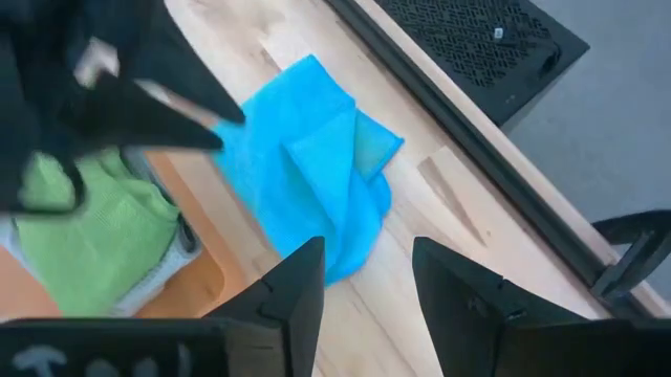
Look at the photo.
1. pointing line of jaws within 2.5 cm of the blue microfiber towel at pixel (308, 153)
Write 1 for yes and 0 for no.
0
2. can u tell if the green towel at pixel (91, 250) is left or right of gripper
Left.
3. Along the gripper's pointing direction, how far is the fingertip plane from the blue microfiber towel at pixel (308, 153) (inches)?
10.0 in.
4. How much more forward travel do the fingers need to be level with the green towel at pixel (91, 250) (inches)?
6.6 in.
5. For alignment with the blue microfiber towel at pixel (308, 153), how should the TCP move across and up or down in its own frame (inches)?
Left: 1.6 in, down: 1.4 in.
